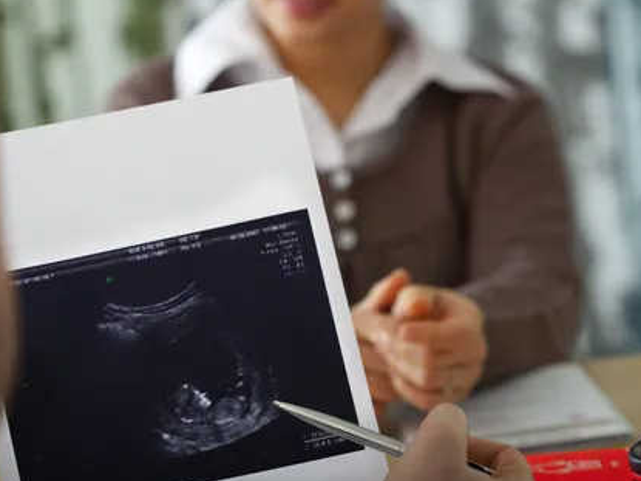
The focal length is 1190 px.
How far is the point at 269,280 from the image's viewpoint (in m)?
0.70

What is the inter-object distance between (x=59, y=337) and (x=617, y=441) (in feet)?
1.47

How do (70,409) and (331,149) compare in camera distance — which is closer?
(70,409)

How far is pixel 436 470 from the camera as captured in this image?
511 millimetres

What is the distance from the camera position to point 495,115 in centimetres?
145

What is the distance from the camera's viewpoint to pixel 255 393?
2.29 feet

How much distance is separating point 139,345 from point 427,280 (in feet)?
2.56

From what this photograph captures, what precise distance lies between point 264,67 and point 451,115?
0.24 m

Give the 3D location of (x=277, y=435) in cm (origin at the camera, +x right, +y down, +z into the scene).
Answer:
(-3, 11, 69)

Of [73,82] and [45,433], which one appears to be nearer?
[45,433]

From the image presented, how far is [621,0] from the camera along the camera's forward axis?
2181 millimetres

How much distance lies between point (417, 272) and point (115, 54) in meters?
0.96

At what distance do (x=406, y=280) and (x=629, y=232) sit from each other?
50.6 inches

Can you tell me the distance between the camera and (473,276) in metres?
1.41

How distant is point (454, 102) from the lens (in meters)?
1.47

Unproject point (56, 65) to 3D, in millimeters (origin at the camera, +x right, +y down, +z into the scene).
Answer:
(-479, -317, 2160)

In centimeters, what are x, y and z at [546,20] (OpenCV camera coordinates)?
(41, -40, 218)

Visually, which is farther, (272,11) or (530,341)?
(272,11)

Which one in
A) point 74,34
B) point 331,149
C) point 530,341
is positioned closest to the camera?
point 530,341

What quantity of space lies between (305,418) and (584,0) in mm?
1660

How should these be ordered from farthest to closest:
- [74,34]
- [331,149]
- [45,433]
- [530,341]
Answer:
[74,34] → [331,149] → [530,341] → [45,433]

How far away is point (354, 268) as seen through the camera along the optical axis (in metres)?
1.39

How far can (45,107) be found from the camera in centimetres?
218
